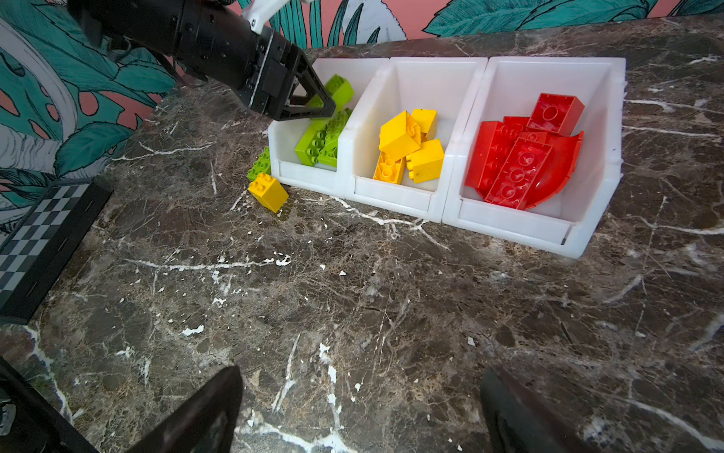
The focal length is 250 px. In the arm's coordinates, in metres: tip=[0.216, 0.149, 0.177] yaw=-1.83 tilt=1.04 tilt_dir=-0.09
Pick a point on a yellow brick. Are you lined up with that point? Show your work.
Yellow brick: at (267, 191)
Going straight down, the gripper lands at: (404, 392)
Offset right in the picture ≈ -0.158 m
Offset up in the picture ≈ 0.220 m
Picture right, in the arm's axes = (cos(yaw), sin(yaw)) = (cos(-1.83), sin(-1.83)) = (-0.256, -0.967)
Picture up, in the arm's axes = (-sin(yaw), cos(yaw)) = (0.967, -0.256)
Move = offset right × picture right + offset up × picture up = -0.158 × (-0.256, -0.967) + 0.220 × (0.967, -0.256) = (0.253, 0.096) m
New position = tip + move = (0.216, 0.149) + (0.253, 0.096) = (0.469, 0.245) m
Length of the move = √(0.253² + 0.096²) = 0.271 m
Lined up (within 0.02 m)? 0.271 ≥ 0.02, so no
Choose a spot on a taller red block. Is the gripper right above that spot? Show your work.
Taller red block: at (556, 112)
Going straight down, the gripper lands at: (404, 392)
Offset right in the picture ≈ 0.178 m
Offset up in the picture ≈ 0.220 m
Picture right, in the arm's axes = (cos(yaw), sin(yaw)) = (cos(-1.83), sin(-1.83)) = (-0.256, -0.967)
Picture up, in the arm's axes = (-sin(yaw), cos(yaw)) = (0.967, -0.256)
Move = offset right × picture right + offset up × picture up = 0.178 × (-0.256, -0.967) + 0.220 × (0.967, -0.256) = (0.167, -0.228) m
New position = tip + move = (0.216, 0.149) + (0.167, -0.228) = (0.383, -0.079) m
Length of the move = √(0.167² + (-0.228)²) = 0.283 m
Lined up (within 0.02 m)? 0.283 ≥ 0.02, so no
